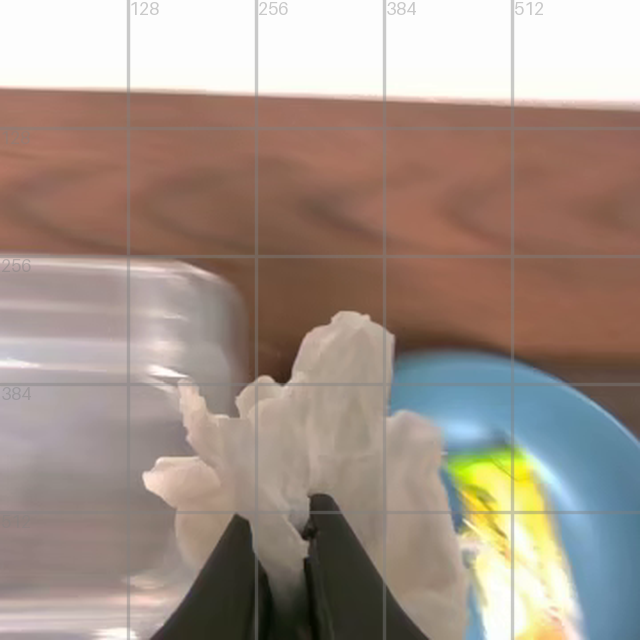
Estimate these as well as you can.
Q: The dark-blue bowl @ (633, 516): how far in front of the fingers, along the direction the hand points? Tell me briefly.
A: Roughly 13.6 cm ahead of the tips.
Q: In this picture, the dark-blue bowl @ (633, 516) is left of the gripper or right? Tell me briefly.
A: Right, as far as I can tell.
